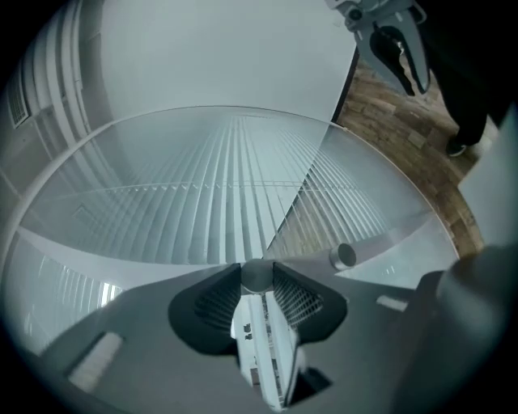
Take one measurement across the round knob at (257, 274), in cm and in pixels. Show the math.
Physical size ≈ 2.4 cm
Opposite edges: (257, 259), (257, 293)
Size in pixels = 293 - 259 = 34 px
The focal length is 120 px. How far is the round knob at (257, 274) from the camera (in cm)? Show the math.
Depth = focal length * physical size / size in pixels = 120 * 2.4 / 34 = 8.5 cm
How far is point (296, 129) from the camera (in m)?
0.548
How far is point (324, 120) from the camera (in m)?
0.868
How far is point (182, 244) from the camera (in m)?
0.144
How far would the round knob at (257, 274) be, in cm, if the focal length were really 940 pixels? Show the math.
Depth = focal length * physical size / size in pixels = 940 * 2.4 / 34 = 66.4 cm
